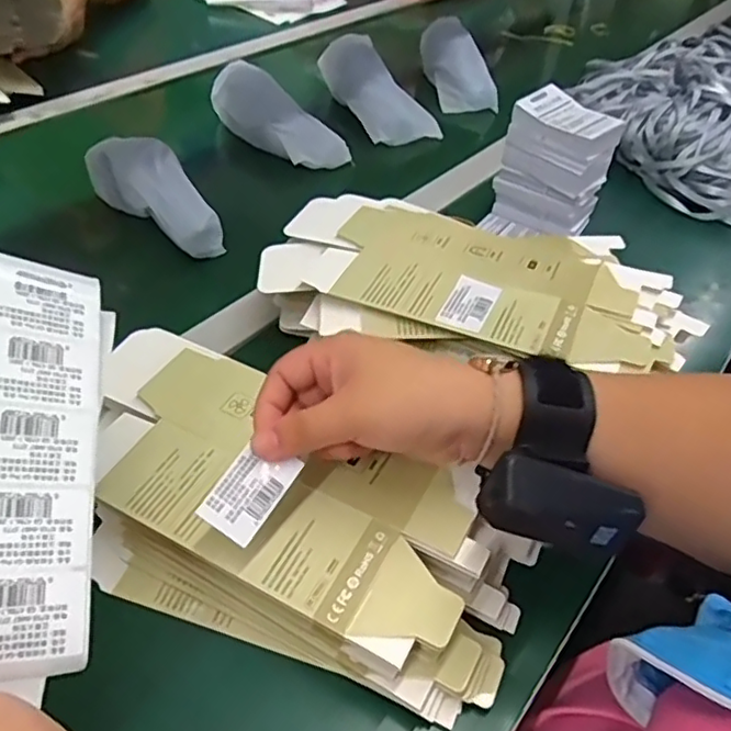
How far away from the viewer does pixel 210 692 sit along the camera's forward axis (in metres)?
0.372

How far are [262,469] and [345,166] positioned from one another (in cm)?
50.2

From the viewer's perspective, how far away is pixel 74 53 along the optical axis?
0.939 meters

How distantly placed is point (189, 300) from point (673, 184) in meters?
0.528

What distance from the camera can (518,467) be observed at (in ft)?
0.904

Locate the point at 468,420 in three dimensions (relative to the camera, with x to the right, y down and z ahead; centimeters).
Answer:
(4.8, 2.6, 30.3)

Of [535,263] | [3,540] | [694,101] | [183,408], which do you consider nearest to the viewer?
[3,540]

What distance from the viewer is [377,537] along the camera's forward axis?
1.096 feet

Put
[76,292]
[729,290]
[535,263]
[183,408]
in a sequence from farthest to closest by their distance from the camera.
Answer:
[729,290]
[535,263]
[183,408]
[76,292]

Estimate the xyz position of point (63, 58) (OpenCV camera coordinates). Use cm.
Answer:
(-43.5, -44.1, 93.0)

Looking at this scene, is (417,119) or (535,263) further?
(417,119)

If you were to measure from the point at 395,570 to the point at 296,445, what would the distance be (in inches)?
3.17

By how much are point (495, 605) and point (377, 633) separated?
0.249ft

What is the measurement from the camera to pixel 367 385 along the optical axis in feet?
0.988

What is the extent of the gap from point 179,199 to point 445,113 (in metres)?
0.445

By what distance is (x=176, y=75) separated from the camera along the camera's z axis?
0.911 metres

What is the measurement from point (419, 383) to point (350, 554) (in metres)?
0.096

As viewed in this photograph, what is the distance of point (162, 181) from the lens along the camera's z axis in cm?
57.9

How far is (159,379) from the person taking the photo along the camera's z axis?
0.416m

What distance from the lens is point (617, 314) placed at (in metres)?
0.424

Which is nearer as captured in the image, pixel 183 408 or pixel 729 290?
pixel 183 408

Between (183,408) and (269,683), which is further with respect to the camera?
(183,408)

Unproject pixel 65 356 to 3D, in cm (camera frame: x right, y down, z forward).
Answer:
(-12.8, -0.4, 27.7)
